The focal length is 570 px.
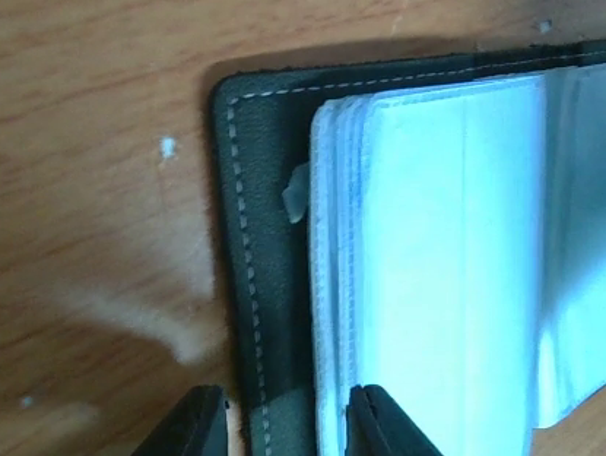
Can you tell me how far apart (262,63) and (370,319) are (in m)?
0.048

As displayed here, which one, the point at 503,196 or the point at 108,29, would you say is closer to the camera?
the point at 108,29

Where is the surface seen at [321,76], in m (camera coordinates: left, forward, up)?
(-0.003, 0.098, 0.026)

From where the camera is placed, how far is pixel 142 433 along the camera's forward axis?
0.307 ft

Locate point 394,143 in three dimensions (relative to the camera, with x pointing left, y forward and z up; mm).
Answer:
(-15, 97, 14)

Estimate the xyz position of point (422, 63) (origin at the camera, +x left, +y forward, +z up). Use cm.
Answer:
(-2.3, 11.1, 3.2)

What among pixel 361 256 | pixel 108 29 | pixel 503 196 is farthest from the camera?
pixel 503 196

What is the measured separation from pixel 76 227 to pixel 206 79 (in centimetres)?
3.0

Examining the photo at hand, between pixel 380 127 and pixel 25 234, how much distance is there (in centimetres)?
5.6

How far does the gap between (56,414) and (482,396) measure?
0.089m

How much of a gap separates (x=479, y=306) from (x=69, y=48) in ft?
0.303

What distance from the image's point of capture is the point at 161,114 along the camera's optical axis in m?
0.085

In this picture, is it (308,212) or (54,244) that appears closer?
(54,244)

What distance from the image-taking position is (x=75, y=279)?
0.082 meters

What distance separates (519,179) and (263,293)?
2.43 inches

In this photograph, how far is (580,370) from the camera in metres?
0.164

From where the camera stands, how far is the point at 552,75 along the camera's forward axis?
5.08 inches

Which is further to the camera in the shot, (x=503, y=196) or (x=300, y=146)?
(x=503, y=196)

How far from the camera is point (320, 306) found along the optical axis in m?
0.100

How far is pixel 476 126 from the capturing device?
0.110 meters

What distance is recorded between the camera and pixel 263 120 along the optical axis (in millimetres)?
92

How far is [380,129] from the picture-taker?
94mm

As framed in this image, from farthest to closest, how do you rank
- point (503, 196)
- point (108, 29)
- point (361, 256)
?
1. point (503, 196)
2. point (361, 256)
3. point (108, 29)
